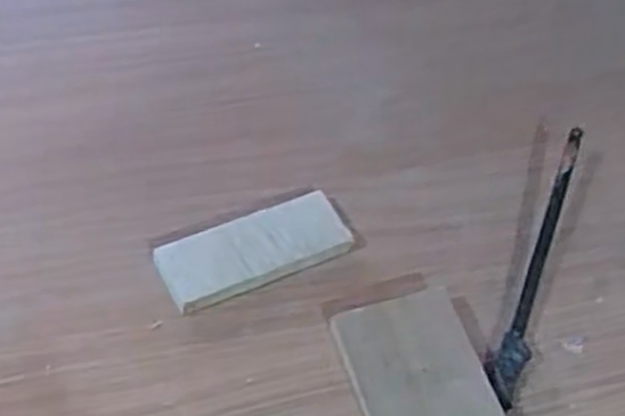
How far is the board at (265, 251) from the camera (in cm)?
70.1
